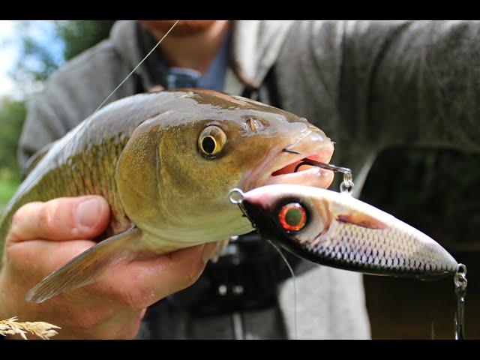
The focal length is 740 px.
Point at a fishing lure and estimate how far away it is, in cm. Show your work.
Position in the image: (347, 233)
Endpoints: (232, 190), (464, 280)
Size in pixels = √((464 − 232)² + (280 − 190)²) = 249 px
True size ≈ 11.5 cm
Distance from the camera = focal length × true size / size in pixels = 740 × 11.5 / 249 = 34.2 cm
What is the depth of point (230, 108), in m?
0.41
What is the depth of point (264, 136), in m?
0.38
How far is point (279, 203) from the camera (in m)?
0.34
